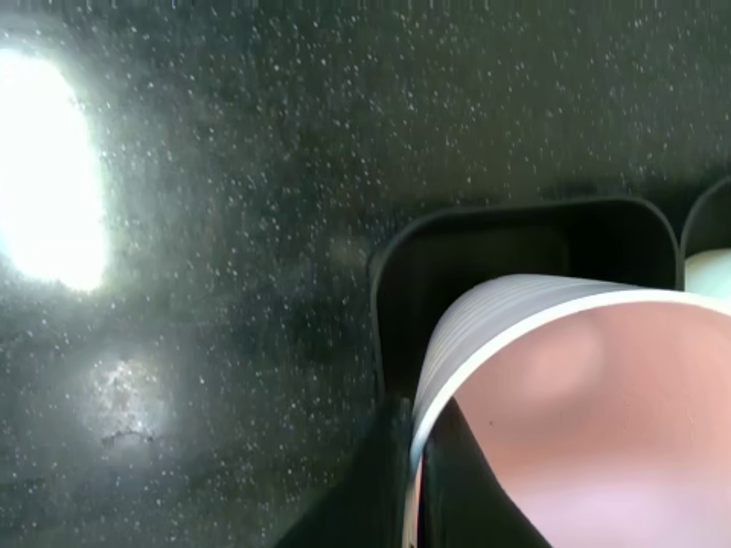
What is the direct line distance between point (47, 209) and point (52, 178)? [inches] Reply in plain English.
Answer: As the crow flies, point (47, 209) to point (52, 178) is 0.3 inches.
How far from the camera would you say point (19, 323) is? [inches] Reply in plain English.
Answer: Point (19, 323) lies at roughly 5.7 inches from the camera.
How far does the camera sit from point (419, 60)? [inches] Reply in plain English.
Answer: The z-distance from the camera to point (419, 60) is 6.2 inches.
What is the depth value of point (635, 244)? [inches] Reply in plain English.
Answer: The estimated depth of point (635, 244) from the camera is 5.6 inches.
